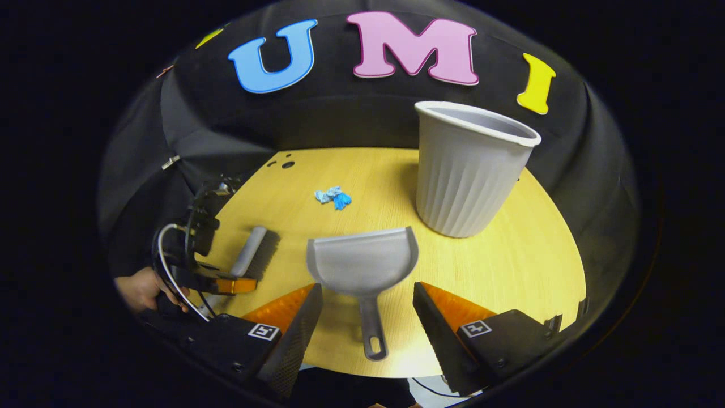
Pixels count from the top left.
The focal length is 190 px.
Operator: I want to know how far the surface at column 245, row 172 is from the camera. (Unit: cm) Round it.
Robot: 81
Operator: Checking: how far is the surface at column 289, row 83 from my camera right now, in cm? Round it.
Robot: 43
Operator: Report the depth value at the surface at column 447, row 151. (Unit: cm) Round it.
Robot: 23
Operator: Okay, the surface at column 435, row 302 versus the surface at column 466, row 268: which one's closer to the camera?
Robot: surface at column 435, row 302
